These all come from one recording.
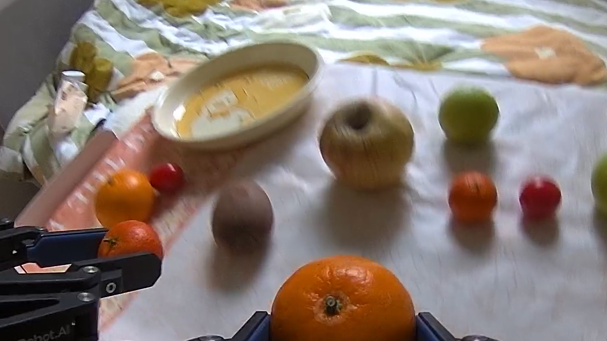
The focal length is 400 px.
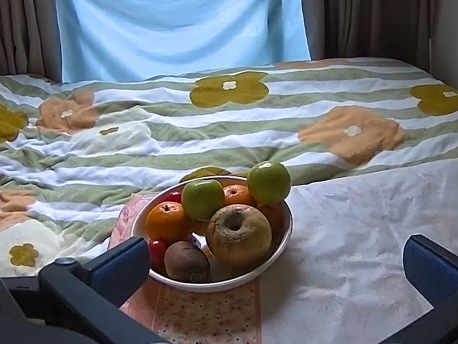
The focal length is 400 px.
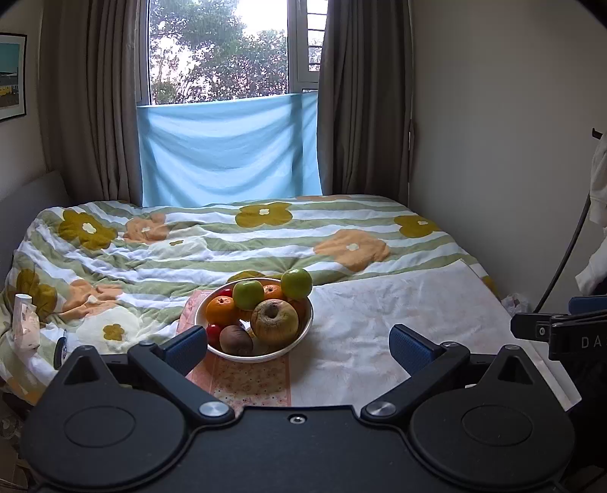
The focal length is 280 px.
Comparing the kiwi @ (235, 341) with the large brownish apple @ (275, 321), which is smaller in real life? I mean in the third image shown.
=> The kiwi
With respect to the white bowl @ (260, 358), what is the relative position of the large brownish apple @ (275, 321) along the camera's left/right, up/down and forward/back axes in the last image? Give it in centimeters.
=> 1.9 centimeters right / 4.9 centimeters up / 2.7 centimeters forward
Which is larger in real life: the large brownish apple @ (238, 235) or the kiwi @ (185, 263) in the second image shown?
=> The large brownish apple
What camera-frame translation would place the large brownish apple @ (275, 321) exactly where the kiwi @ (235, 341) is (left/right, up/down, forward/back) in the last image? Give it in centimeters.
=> 5.8 centimeters left / 3.0 centimeters down / 1.2 centimeters back
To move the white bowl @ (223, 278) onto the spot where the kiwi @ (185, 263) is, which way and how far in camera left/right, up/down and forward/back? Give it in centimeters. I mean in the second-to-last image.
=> 3.8 centimeters left / 2.2 centimeters up / 2.3 centimeters back
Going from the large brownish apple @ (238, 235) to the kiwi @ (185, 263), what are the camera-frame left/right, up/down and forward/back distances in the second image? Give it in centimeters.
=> 5.7 centimeters left / 3.1 centimeters down / 0.9 centimeters back
